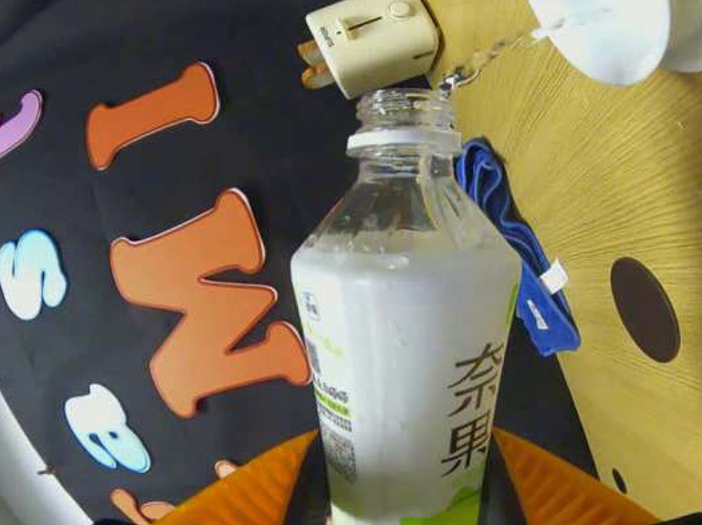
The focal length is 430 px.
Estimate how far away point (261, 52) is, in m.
0.630
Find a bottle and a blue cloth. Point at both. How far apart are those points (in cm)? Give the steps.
Bottle: pixel (407, 267), depth ≈ 8.5 cm
Blue cloth: pixel (543, 311), depth ≈ 56.7 cm
Gap in the image plane ≈ 21.8 cm
Depth gap = 56.7 − 8.5 = 48.2 cm
Straight-line distance = √(gap in the image plane² + depth gap²) = √(21.8² + 48.2²) = 52.9 cm
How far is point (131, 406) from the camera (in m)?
0.692
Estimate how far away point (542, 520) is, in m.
0.080
